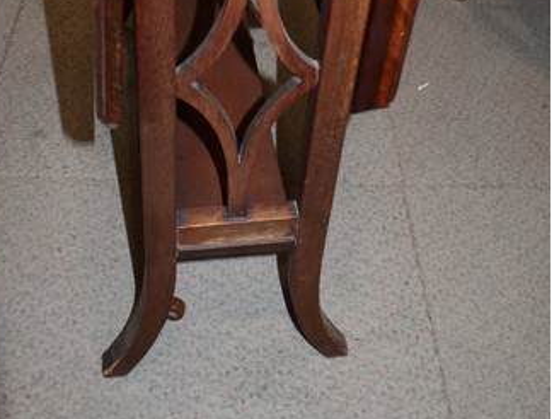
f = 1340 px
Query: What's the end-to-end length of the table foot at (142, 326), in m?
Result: 0.1m.
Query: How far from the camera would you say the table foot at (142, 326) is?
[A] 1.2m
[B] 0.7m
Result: [A]
